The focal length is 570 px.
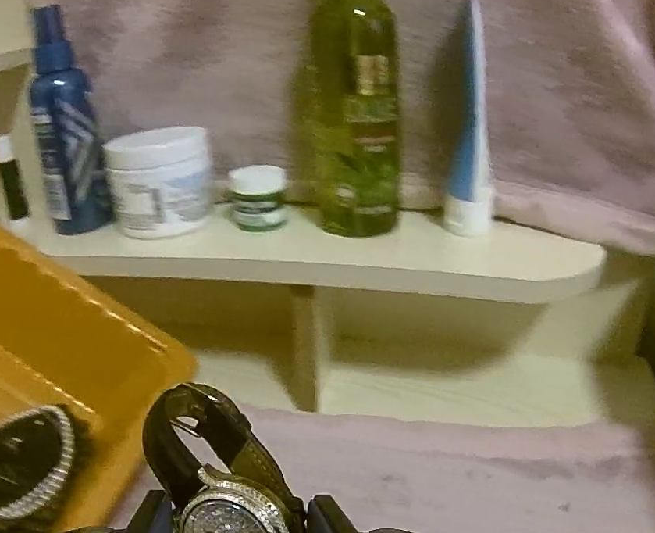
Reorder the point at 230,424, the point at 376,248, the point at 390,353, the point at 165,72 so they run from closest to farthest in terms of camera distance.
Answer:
the point at 230,424
the point at 376,248
the point at 165,72
the point at 390,353

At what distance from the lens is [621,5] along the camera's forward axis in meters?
0.287

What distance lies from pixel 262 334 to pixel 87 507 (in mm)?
223

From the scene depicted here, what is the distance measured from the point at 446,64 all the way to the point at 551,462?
232 mm

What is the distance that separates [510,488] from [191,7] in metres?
0.334

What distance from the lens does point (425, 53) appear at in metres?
0.324

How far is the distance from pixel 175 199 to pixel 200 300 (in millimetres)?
118

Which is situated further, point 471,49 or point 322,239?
point 322,239

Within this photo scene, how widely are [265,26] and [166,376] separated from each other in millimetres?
217

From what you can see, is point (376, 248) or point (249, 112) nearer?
point (376, 248)

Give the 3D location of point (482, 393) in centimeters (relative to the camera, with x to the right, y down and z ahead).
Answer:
(10.3, 7.9, 36.5)

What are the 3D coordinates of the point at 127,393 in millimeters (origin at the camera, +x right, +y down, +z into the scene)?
(-120, 75, 329)

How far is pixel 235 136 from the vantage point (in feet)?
1.199

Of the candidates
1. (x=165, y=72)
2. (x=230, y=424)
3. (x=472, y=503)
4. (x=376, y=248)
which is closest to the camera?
(x=230, y=424)

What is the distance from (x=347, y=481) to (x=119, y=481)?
4.62 inches

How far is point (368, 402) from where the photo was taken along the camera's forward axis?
0.357 meters

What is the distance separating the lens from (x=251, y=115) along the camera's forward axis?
0.359 m

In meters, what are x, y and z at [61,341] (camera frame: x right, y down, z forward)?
(-0.163, 0.043, 0.328)

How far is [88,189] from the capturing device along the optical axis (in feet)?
1.164

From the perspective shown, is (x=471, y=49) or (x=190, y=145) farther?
(x=190, y=145)

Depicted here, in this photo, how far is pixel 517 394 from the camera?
1.193ft

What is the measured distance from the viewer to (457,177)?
0.323 meters

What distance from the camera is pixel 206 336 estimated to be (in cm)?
43.0
